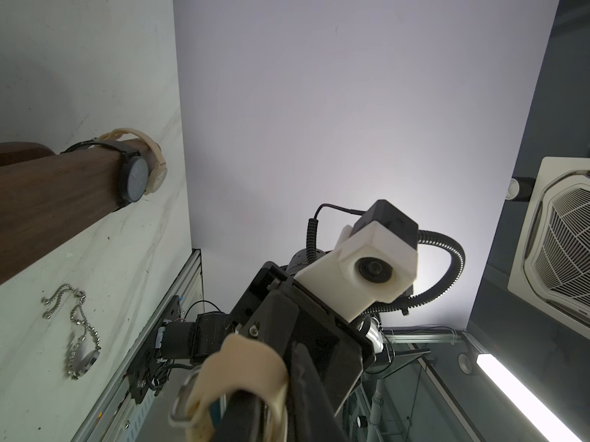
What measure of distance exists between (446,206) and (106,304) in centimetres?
87.0

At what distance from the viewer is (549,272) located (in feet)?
5.787

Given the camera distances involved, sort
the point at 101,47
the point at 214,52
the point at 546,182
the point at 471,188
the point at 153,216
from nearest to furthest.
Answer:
the point at 101,47 < the point at 153,216 < the point at 214,52 < the point at 471,188 < the point at 546,182

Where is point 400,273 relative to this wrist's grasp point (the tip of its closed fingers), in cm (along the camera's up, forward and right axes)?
(2.4, 3.5, 5.9)

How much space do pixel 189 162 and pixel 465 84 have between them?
0.787 meters

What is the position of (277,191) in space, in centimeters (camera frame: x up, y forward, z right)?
(8.2, 73.5, -5.4)

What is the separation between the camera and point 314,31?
0.628 meters

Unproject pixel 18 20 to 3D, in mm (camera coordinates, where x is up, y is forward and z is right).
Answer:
(159, 194, -233)

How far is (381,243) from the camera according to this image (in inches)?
5.14

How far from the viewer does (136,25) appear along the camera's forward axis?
0.379 m

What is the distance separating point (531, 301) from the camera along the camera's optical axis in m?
1.876

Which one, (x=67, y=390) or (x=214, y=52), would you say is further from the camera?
(x=214, y=52)

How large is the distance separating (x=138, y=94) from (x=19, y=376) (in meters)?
0.367

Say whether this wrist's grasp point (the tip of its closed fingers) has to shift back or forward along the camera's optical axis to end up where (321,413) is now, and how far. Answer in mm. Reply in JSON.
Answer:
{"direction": "back", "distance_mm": 32}

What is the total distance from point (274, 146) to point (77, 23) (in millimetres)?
475

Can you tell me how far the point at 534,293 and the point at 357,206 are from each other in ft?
6.375

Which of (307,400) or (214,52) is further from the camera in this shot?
(214,52)

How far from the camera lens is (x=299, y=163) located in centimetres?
71.7

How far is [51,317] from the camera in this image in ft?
0.756

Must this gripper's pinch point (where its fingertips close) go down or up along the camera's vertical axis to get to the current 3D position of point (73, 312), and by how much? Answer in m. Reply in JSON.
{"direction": "down", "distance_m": 0.043}

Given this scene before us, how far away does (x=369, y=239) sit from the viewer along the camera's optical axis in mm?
131

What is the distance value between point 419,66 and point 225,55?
0.513 m

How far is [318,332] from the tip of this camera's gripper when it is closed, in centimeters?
7.7

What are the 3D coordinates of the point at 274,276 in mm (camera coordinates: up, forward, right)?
(-39, 190, -17)

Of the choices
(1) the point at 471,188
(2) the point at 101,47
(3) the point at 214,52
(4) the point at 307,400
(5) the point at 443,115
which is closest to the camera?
(4) the point at 307,400

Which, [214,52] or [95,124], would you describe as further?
[214,52]

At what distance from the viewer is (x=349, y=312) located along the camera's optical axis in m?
0.181
